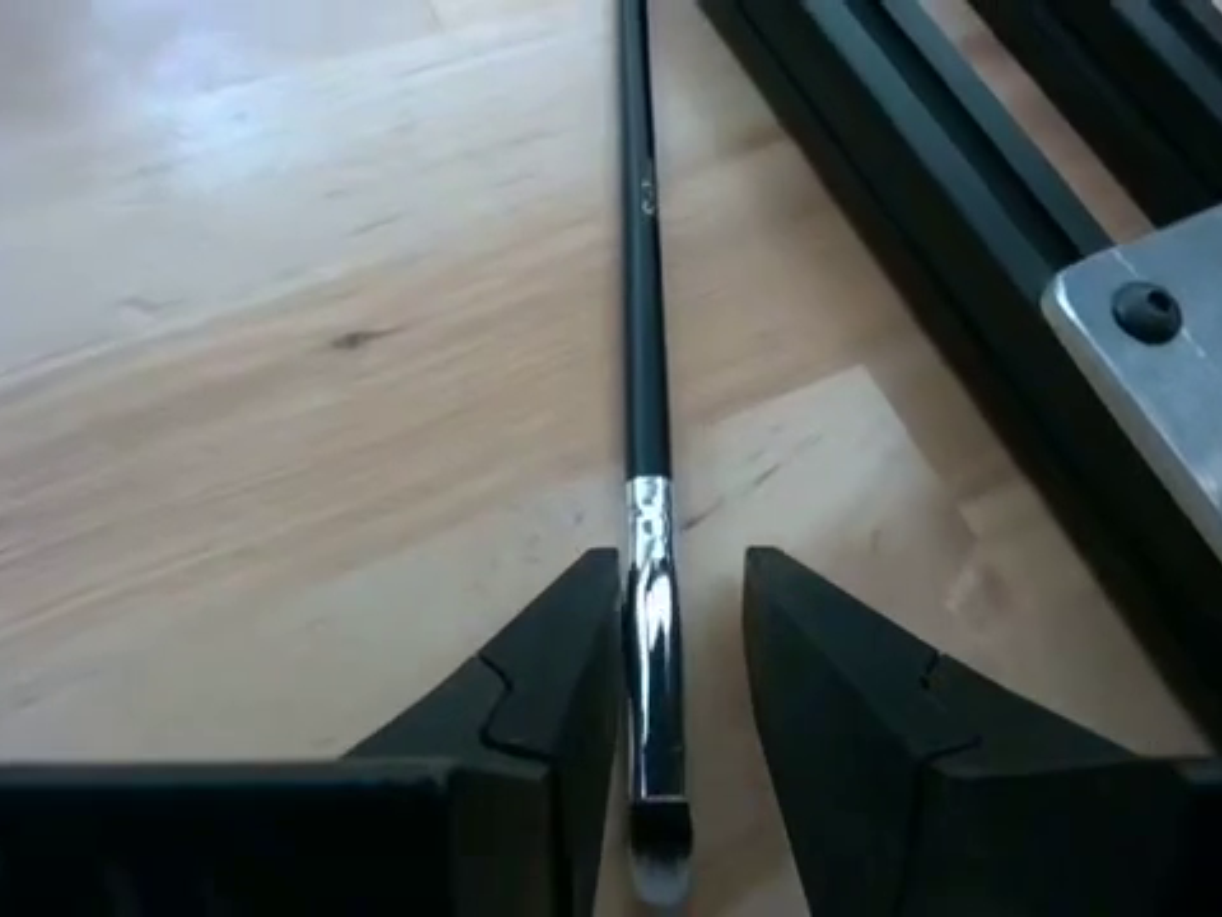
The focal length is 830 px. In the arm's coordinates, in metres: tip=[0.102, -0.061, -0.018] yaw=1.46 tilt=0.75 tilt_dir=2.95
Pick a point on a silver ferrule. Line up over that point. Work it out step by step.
Silver ferrule: pixel (658, 780)
Spot straight below the gripper: (693, 601)
Gap right in the image ≈ -0.006 m
Gap up in the image ≈ -0.023 m
Image right, in the arm's axes = (cos(yaw), sin(yaw)) = (cos(1.46), sin(1.46)) = (0.111, 0.994)
Image up, in the arm's axes = (-sin(yaw), cos(yaw)) = (-0.994, 0.111)
Move = gap right · image right + gap up · image up = -0.006 · (0.111, 0.994) + (-0.023) · (-0.994, 0.111) = (0.022, -0.009) m
New position = tip + move = (0.102, -0.061) + (0.022, -0.009) = (0.124, -0.070) m
Length of the move = √(0.022² + (-0.009)²) = 0.024 m
Already lined up (within 0.02 m)? 0.024 ≥ 0.02, so no
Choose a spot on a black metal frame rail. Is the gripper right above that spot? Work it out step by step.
Black metal frame rail: pixel (973, 225)
Spot straight below the gripper: (693, 601)
Gap right in the image ≈ 0.041 m
Gap up in the image ≈ 0.054 m
Image right, in the arm's axes = (cos(yaw), sin(yaw)) = (cos(1.46), sin(1.46)) = (0.111, 0.994)
Image up, in the arm's axes = (-sin(yaw), cos(yaw)) = (-0.994, 0.111)
Move = gap right · image right + gap up · image up = 0.041 · (0.111, 0.994) + 0.054 · (-0.994, 0.111) = (-0.049, 0.047) m
New position = tip + move = (0.102, -0.061) + (-0.049, 0.047) = (0.053, -0.014) m
Length of the move = √((-0.049)² + 0.047²) = 0.068 m
Lined up (within 0.02 m)? 0.068 ≥ 0.02, so no
